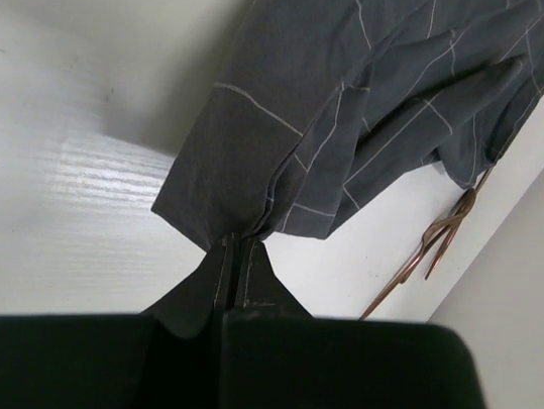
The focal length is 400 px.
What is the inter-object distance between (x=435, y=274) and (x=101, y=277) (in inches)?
22.72

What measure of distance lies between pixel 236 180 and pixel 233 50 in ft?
0.189

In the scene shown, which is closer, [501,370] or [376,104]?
[376,104]

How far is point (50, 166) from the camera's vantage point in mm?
179

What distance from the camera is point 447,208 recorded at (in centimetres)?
53.0

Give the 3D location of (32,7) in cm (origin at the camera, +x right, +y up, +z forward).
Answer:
(-8.9, 7.3, 14.2)

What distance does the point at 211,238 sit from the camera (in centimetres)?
16.8

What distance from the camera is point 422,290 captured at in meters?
0.673

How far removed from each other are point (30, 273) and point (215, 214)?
0.115 meters

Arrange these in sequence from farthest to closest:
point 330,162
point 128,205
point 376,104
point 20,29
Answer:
point 376,104
point 330,162
point 128,205
point 20,29

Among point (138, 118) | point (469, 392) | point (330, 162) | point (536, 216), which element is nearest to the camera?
point (469, 392)

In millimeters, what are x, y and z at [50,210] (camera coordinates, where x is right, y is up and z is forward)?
(-110, -3, 191)

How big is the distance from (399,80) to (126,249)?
0.719ft

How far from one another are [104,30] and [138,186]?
0.082 meters

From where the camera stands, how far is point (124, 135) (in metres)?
0.193

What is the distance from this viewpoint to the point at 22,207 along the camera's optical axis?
0.181 m

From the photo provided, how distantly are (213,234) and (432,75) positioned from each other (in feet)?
0.794

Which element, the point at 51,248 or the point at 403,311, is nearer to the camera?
the point at 51,248

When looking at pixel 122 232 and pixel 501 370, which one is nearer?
pixel 122 232

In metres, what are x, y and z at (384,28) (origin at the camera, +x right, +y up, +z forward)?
(0.062, 0.098, 0.222)

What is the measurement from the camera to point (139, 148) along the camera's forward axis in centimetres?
20.2

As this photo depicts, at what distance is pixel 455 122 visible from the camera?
33.4cm

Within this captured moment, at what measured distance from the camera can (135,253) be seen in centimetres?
24.1
